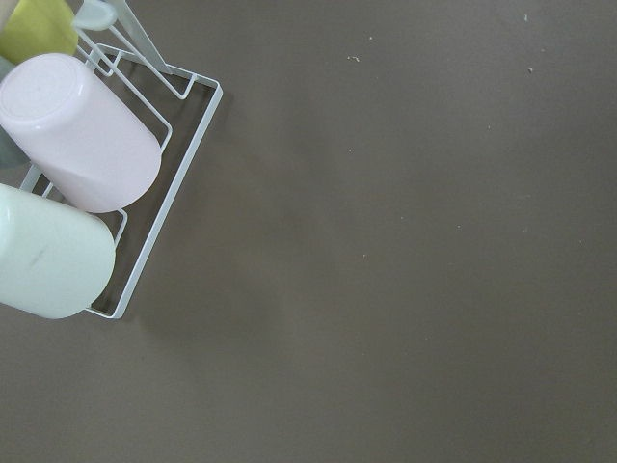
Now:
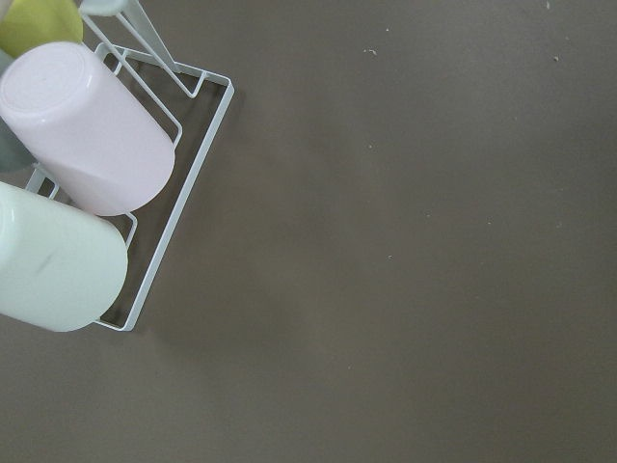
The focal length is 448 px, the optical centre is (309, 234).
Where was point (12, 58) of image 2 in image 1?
[12, 64]
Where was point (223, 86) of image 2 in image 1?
[212, 88]
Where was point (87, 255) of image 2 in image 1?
[77, 249]
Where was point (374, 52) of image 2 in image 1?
[357, 59]
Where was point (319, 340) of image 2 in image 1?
[295, 331]
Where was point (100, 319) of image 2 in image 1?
[91, 307]
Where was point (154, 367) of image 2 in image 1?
[141, 352]
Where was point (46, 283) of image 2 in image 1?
[39, 274]
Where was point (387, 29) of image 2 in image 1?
[370, 37]
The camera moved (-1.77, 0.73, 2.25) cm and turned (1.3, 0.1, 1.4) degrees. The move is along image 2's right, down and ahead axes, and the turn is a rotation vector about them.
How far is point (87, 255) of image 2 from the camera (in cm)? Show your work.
In image 1: (77, 249)
Lens distortion: small
With the camera's turn undone = (77, 249) rotated by (-1.3, -0.1, -1.4) degrees = (76, 265)
Shift in x = 76 - 87 = -11 px
Pixels from centre = 76 - 309 = -233 px
Depth = (focal length * move right - pixels from centre * move ahead) / shift = (448 * (-1.77) - (-233) * 2.25) / (-11) = (-792.96 - (-524.25)) / (-11) = -268.71 / (-11) = 24.4 cm
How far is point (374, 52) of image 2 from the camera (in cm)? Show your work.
In image 1: (357, 59)
Lens distortion: small
With the camera's turn undone = (357, 59) rotated by (-1.3, -0.1, -1.4) degrees = (352, 70)
Shift in x = 352 - 374 = -22 px
Pixels from centre = 352 - 309 = 43 px
Depth = (focal length * move right - pixels from centre * move ahead) / shift = (448 * (-1.77) - 43 * 2.25) / (-22) = (-792.96 - 96.75) / (-22) = -889.71 / (-22) = 40.4 cm
